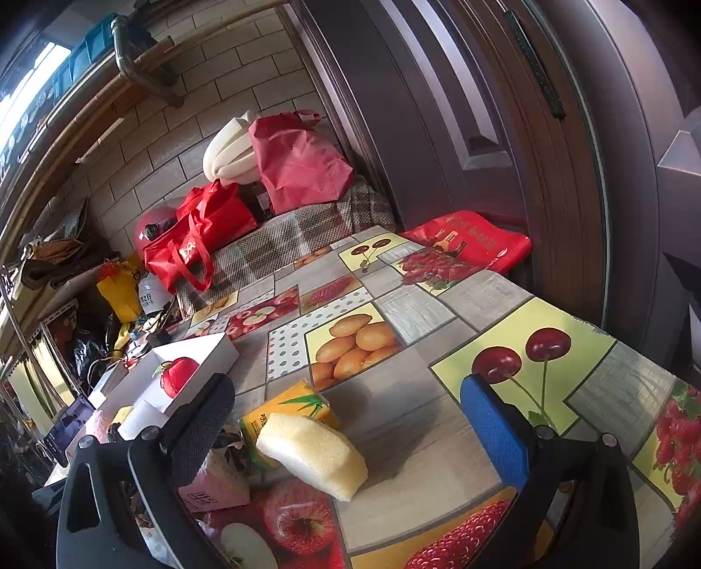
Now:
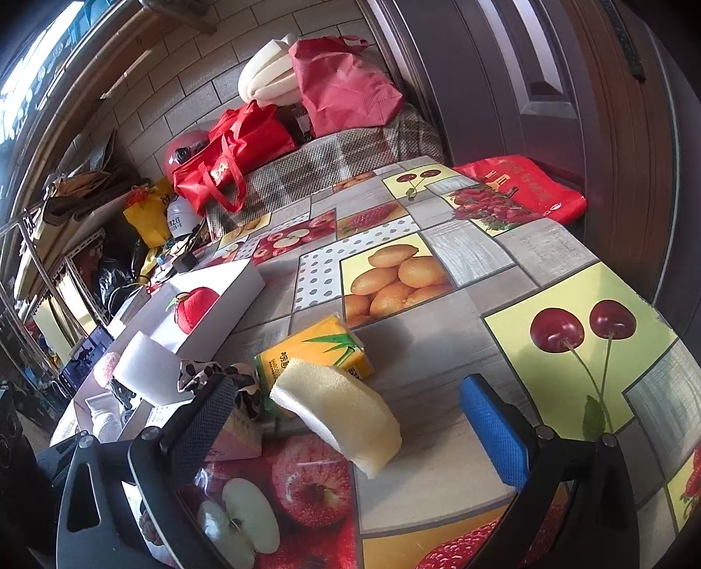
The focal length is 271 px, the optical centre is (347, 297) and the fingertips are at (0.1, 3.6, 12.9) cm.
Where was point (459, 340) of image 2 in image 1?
[411, 388]
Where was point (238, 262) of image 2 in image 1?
[214, 336]
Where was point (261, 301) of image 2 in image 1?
[238, 373]
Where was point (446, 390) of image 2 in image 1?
[403, 430]
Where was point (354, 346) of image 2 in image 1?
[321, 404]
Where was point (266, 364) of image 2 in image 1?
[248, 425]
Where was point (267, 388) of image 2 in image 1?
[252, 443]
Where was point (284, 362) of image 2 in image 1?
[263, 421]
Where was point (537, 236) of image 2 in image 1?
[475, 288]
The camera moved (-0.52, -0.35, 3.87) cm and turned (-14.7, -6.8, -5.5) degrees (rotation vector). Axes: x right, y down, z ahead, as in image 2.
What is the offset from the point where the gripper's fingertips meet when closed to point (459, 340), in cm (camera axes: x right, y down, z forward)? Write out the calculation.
Same point in image 1: (411, 388)
Lens distortion: too large to triangulate
Depth ~ 17.3 cm
Right of the camera ~ 7.7 cm
Down from the camera ~ 3.0 cm
Offset = (right, down, depth) - fingertips = (7.7, 3.0, 17.3) - (0.1, 3.6, 12.9) = (7.6, -0.6, 4.4) cm
Between the fingers? no
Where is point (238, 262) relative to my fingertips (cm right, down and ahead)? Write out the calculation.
Same point in image 1: (214, 336)
Lens distortion: too large to triangulate
Depth ~ 32.8 cm
Right of the camera ~ -13.9 cm
Down from the camera ~ -4.4 cm
Offset = (right, down, depth) - fingertips = (-13.9, -4.4, 32.8) - (0.1, 3.6, 12.9) = (-14.0, -8.0, 19.9) cm
Between the fingers? no
